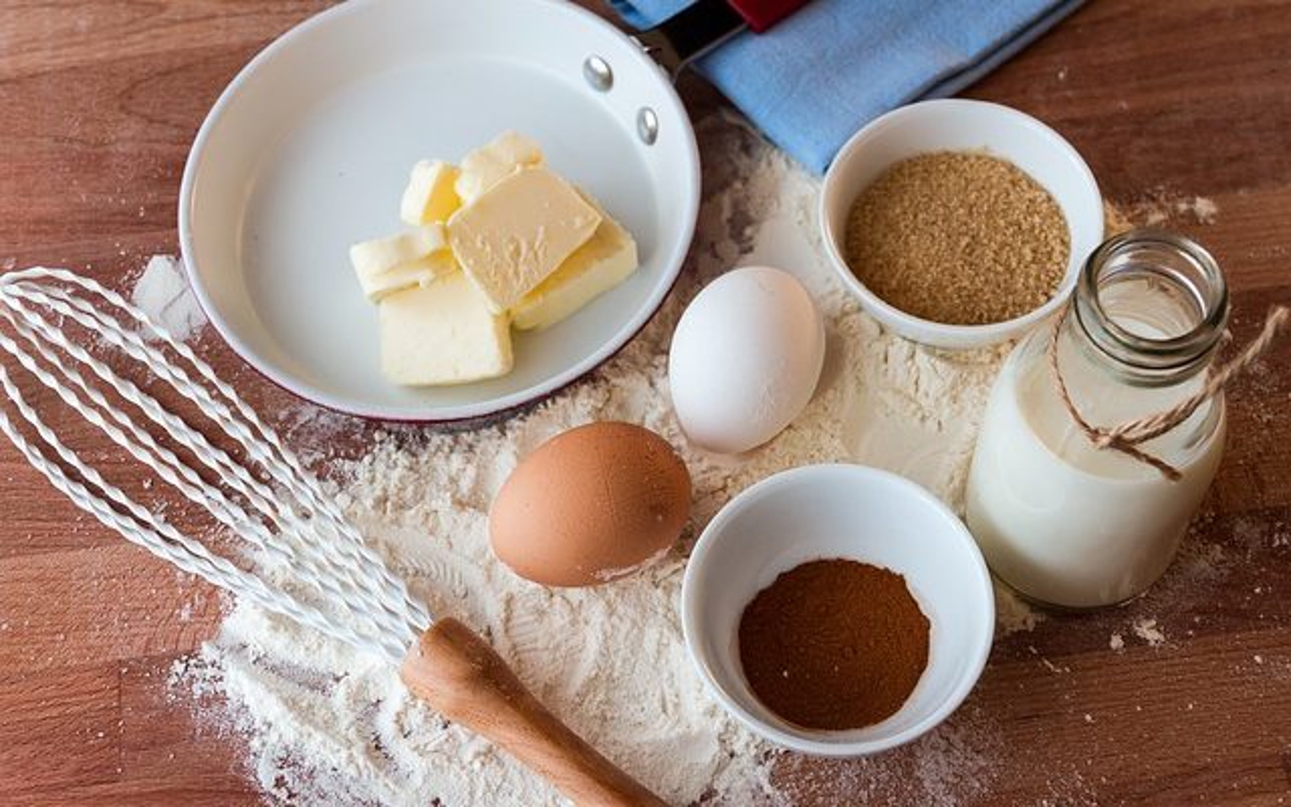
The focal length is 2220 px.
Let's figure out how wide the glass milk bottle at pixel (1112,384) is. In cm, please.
6.1 centimeters.
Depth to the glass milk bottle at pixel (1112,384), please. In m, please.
0.567 meters.
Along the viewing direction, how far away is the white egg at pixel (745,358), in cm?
63.6 centimeters.
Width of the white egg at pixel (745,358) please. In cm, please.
4.3 centimeters.
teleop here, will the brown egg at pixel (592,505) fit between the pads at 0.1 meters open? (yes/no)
Yes.
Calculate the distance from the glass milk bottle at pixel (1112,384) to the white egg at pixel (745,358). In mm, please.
114 millimeters.
